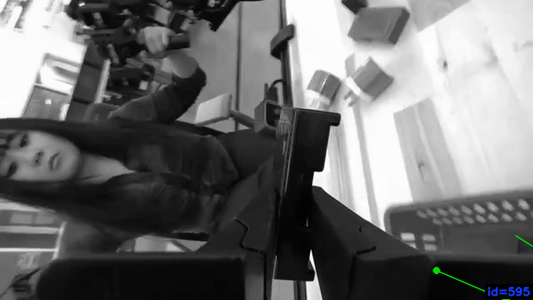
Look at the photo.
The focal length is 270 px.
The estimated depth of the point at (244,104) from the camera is 2.21 metres.
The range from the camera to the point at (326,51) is 0.38 metres.
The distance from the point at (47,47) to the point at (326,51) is 4.06 metres.
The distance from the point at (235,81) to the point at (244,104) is 0.36 metres.
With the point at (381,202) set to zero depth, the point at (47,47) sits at 2.94 metres.
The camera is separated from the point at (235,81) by 2.44 metres.
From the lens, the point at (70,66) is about 3.28 metres away.
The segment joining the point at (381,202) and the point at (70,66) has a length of 4.07 metres.
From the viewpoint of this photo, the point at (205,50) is 3.33 metres away.
